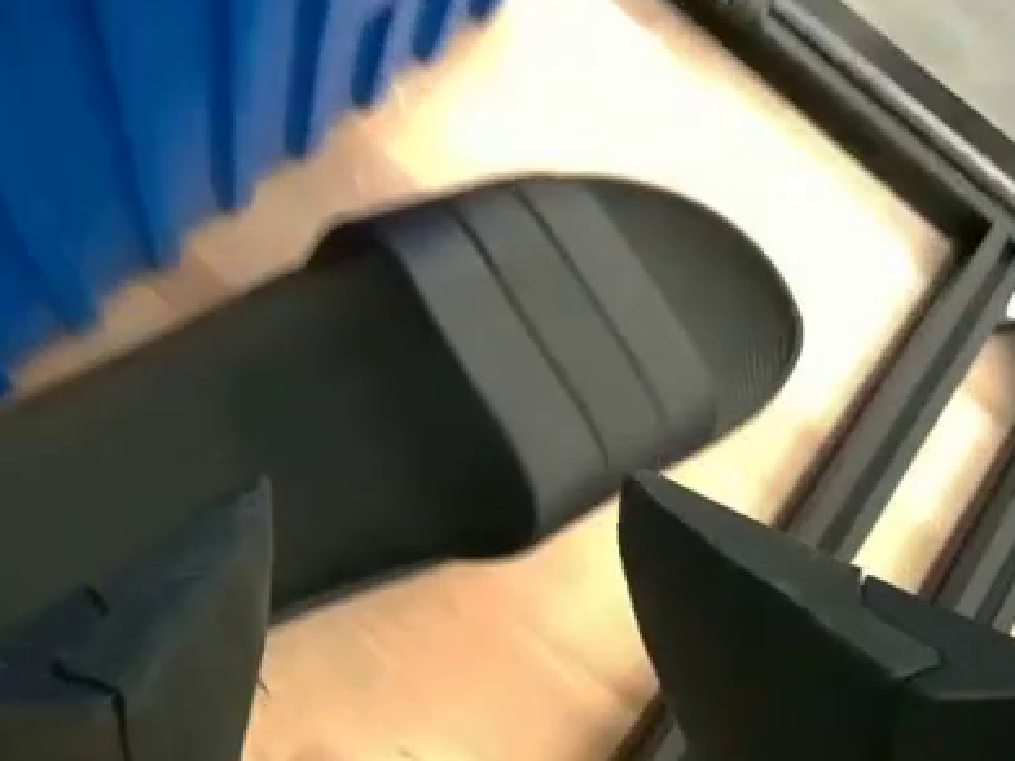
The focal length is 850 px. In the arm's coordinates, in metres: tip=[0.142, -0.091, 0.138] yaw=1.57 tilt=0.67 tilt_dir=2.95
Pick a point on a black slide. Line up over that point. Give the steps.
Black slide: pixel (526, 332)
Going straight down, the gripper lands at: (353, 562)
Error right in the image ≈ 0.042 m
Error up in the image ≈ 0.058 m
Image right, in the arm's axes = (cos(yaw), sin(yaw)) = (cos(1.57), sin(1.57)) = (0.001, 1.000)
Image up, in the arm's axes = (-sin(yaw), cos(yaw)) = (-1.000, 0.001)
Move = error right × image right + error up × image up = 0.042 × (0.001, 1.000) + 0.058 × (-1.000, 0.001) = (-0.058, 0.042) m
Goal = tip + move = (0.142, -0.091) + (-0.058, 0.042) = (0.084, -0.049) m
Length of the move = √((-0.058)² + 0.042²) = 0.072 m
Lined up before moving (within 0.02 m)? 0.072 ≥ 0.02, so no
